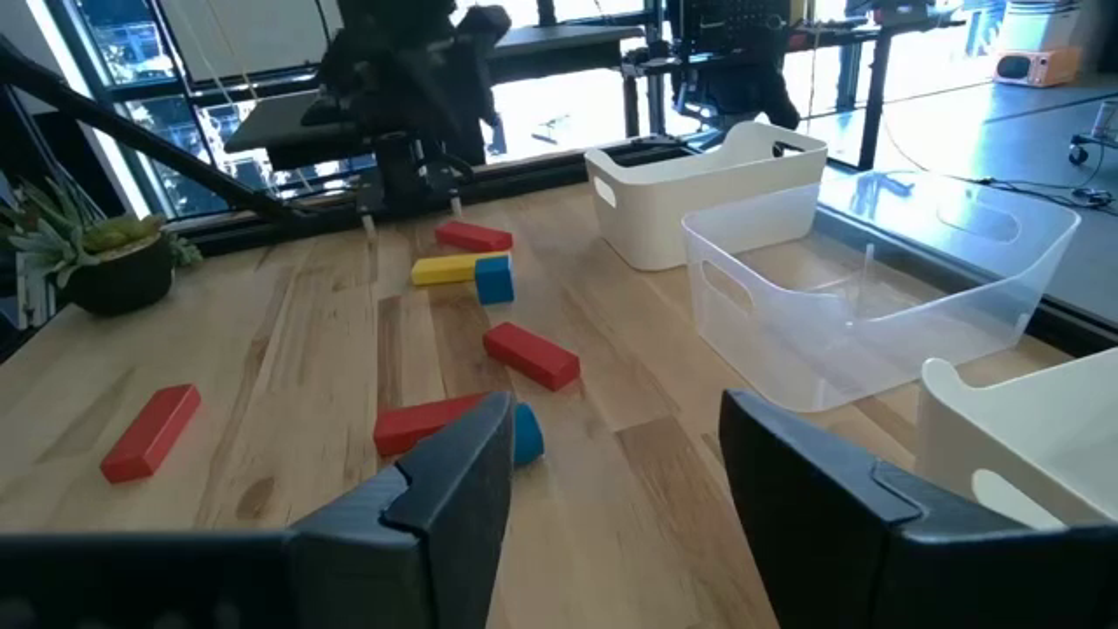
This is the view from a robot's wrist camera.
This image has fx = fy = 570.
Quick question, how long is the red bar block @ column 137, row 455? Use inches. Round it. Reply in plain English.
3 inches or so.
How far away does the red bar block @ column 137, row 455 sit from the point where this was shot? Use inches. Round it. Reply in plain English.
It's roughly 13 inches from the lens.
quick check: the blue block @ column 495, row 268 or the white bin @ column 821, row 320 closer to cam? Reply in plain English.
The white bin is closer to the camera.
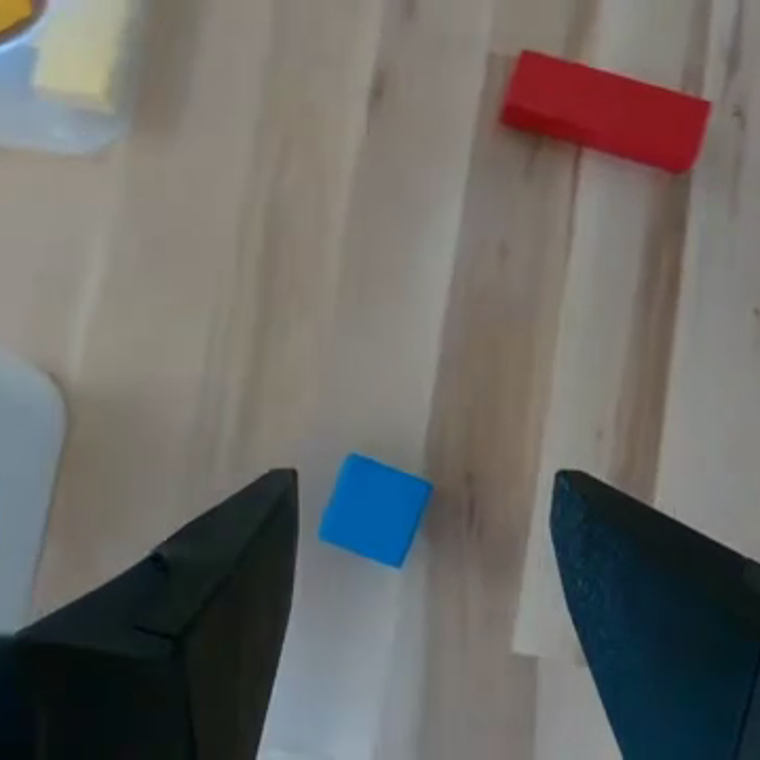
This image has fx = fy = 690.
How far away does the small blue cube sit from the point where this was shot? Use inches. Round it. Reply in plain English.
It's roughly 9 inches from the lens.
